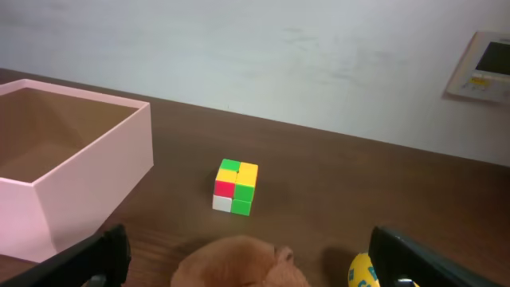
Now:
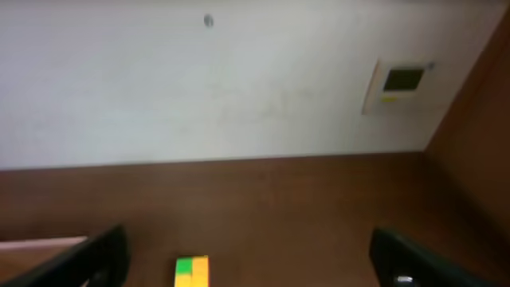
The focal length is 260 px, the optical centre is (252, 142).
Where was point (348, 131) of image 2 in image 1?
[423, 117]
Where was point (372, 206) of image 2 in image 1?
[450, 194]
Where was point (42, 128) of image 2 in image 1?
[122, 46]
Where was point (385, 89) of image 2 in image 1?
[478, 68]
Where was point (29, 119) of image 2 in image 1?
[115, 34]
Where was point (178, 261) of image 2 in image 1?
[224, 160]
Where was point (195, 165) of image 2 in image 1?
[249, 120]
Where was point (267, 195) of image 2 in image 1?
[323, 156]
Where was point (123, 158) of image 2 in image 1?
[181, 97]
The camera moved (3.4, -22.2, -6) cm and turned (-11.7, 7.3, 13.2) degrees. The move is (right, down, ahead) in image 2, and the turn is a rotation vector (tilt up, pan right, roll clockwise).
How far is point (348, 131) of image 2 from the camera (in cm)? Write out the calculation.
Match in image 1: (423, 117)
Lens distortion: small
Without the rotation = (423, 117) rotated by (11.7, -7.3, -13.2) degrees = (371, 31)
Disparity in y = 31 - 131 = -100 px
Pixels from centre = 31 - 142 = -111 px
Depth = (focal length * move down - pixels from centre * move ahead) / disparity = (260 * (-22.2) - (-111) * (-6)) / (-100) = (-5772 - 666) / (-100) = -6438 / (-100) = 64.4 cm
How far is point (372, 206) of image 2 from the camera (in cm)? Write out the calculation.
Match in image 1: (450, 194)
Lens distortion: small
Without the rotation = (450, 194) rotated by (11.7, -7.3, -13.2) degrees = (402, 100)
Disparity in y = 100 - 206 = -106 px
Pixels from centre = 100 - 142 = -42 px
Depth = (focal length * move down - pixels from centre * move ahead) / disparity = (260 * (-22.2) - (-42) * (-6)) / (-106) = (-5772 - 252) / (-106) = -6024 / (-106) = 56.8 cm
